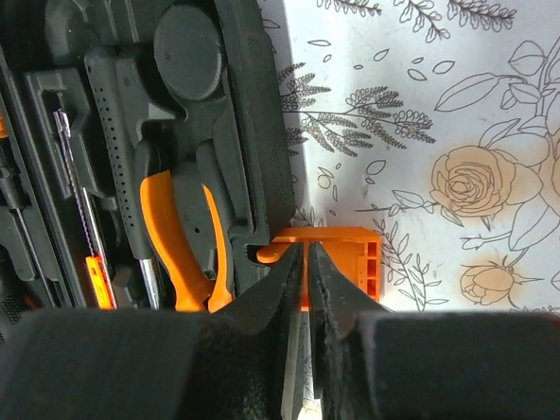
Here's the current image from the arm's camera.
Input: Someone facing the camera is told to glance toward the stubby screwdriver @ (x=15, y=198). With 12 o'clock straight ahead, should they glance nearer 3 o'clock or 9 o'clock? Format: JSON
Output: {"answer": "3 o'clock"}
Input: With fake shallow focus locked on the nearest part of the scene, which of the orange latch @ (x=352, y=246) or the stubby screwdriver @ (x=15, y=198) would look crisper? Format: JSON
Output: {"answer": "the orange latch"}
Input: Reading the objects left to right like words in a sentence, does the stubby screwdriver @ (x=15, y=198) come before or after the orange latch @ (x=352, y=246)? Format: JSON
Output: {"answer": "before"}
